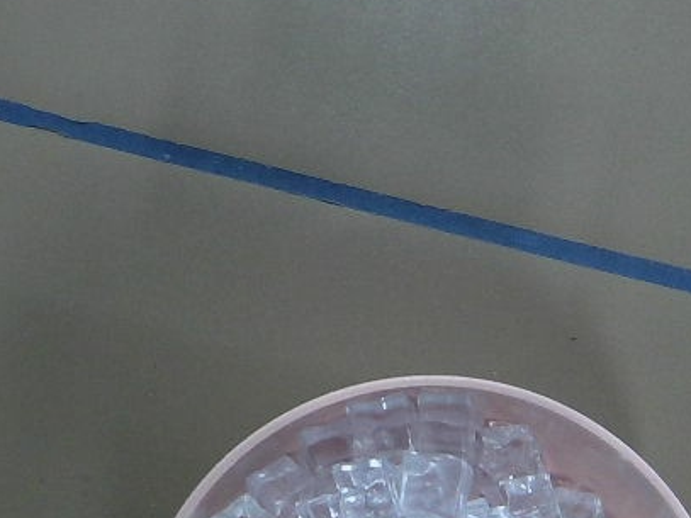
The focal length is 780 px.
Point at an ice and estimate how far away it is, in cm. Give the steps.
Location: (433, 481)
Edges: (398, 482), (469, 488)
Size in the image = √((469 - 398)² + (488 - 482)²) = 71 px
True size ≈ 2.7 cm
Distance from the camera = focal length · true size / size in the image = 780 · 2.7 / 71 = 29.7 cm
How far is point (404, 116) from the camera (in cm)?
36.1
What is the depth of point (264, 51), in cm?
36.3
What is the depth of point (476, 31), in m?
0.36
